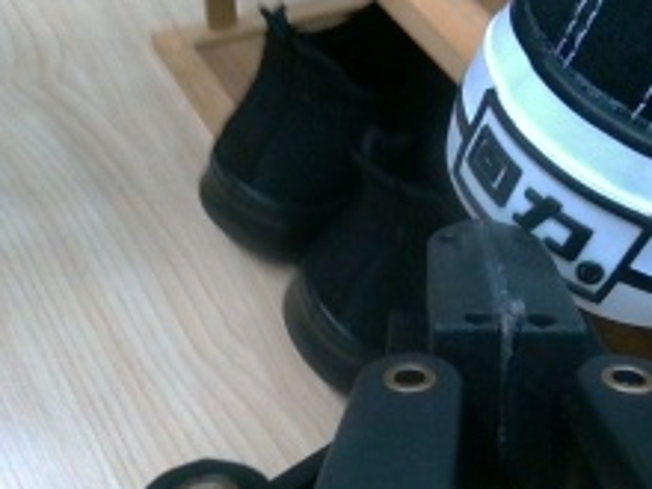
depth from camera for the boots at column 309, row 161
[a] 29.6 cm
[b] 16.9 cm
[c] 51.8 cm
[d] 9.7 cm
[a]
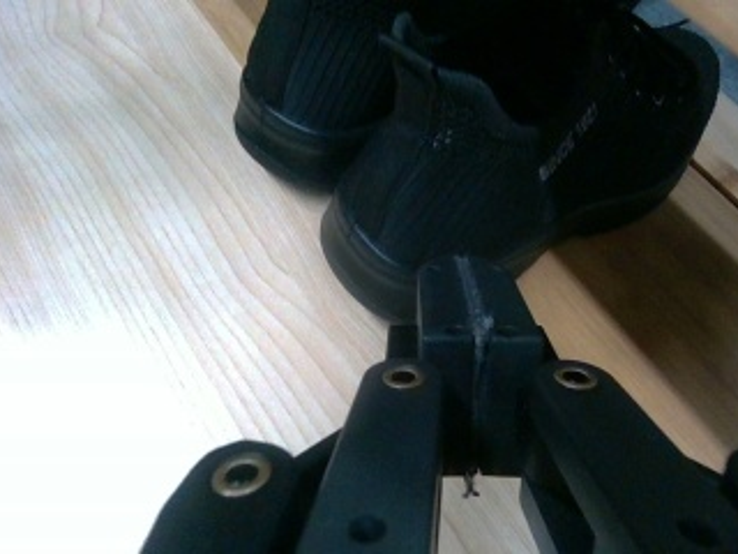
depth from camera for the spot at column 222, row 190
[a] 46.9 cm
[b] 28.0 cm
[b]
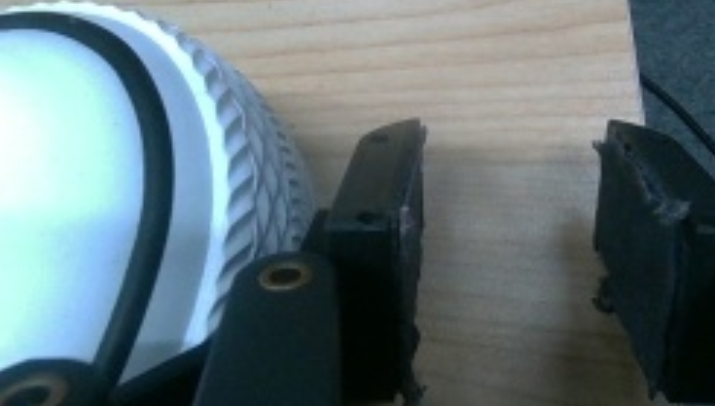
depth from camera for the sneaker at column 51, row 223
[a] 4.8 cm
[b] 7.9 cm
[b]
